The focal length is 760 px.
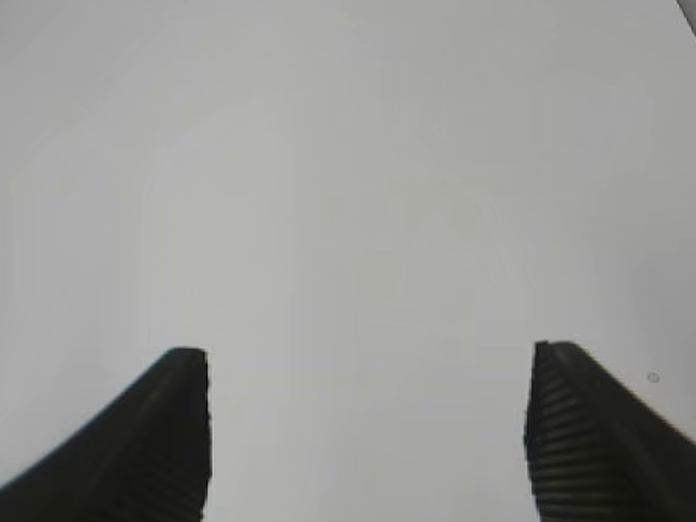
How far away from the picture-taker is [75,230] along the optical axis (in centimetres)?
47.0

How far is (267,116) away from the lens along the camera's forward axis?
1.769 ft

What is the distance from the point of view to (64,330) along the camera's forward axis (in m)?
0.427

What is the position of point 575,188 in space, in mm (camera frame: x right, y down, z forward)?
(153, -49, 505)

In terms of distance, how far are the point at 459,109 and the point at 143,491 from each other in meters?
0.492

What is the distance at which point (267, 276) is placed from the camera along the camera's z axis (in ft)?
1.495

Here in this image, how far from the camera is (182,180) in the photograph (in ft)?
1.636

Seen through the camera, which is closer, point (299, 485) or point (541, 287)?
point (299, 485)

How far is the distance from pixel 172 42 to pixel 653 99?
1.194 ft

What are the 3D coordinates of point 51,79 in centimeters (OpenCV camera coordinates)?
(-21.1, -13.0, 55.4)

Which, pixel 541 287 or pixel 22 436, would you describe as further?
pixel 541 287

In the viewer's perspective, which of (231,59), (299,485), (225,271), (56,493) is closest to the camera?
(56,493)

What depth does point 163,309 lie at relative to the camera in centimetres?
43.8

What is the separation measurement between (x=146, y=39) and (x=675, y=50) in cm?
41.1

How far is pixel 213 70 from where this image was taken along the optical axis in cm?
56.7

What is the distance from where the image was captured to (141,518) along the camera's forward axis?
0.296 feet

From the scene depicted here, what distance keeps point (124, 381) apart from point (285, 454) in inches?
3.75

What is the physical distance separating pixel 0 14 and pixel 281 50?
216 mm

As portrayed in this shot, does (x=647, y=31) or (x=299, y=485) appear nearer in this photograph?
(x=299, y=485)

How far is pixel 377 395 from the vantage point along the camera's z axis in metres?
0.412

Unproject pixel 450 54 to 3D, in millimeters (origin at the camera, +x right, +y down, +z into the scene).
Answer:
(80, -160, 586)

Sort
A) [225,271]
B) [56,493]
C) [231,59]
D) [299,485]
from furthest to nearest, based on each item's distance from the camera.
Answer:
[231,59] > [225,271] > [299,485] > [56,493]

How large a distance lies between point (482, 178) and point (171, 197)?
205 mm
